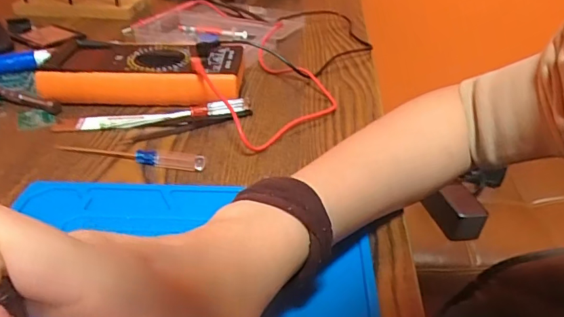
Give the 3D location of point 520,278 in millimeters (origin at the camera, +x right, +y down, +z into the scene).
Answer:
(269, 135, 530)

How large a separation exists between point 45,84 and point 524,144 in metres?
0.384

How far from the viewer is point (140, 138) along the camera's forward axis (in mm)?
384

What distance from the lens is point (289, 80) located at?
48.8 centimetres

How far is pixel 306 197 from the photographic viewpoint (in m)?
0.220

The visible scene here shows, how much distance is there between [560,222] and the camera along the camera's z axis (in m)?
0.802

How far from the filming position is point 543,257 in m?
0.529

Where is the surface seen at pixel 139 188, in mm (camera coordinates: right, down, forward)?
(-98, 21, 326)

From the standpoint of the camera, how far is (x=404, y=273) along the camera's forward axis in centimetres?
26.3

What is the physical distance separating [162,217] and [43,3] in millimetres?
507

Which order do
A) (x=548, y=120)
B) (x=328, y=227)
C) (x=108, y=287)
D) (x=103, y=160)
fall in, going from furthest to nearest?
(x=103, y=160)
(x=548, y=120)
(x=328, y=227)
(x=108, y=287)

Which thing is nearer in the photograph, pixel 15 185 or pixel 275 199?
pixel 275 199

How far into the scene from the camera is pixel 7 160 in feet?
1.183

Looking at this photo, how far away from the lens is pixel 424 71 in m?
0.435

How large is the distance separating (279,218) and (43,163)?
0.748 ft

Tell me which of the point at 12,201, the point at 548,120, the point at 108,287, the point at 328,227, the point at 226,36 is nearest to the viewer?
the point at 108,287

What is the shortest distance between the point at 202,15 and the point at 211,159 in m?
0.307

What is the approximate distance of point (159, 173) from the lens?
13.73 inches

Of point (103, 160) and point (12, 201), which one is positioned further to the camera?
point (103, 160)

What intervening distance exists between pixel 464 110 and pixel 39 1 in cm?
59.7

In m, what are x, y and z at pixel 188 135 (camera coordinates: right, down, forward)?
(-0.078, -0.019, 0.393)

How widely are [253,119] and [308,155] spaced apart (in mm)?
71

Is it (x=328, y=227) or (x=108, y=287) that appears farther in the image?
(x=328, y=227)
